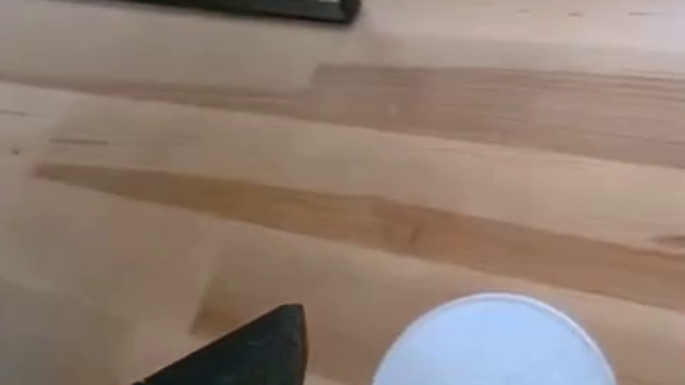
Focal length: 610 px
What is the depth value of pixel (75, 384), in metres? approx. 0.228 m
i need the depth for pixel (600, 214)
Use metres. approx. 0.175 m
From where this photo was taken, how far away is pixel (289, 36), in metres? approx. 0.268 m
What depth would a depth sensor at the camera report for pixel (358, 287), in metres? approx. 0.198 m
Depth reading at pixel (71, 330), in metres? approx. 0.240 m
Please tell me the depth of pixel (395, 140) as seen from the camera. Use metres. approx. 0.219 m
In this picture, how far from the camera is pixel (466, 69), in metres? approx. 0.221 m
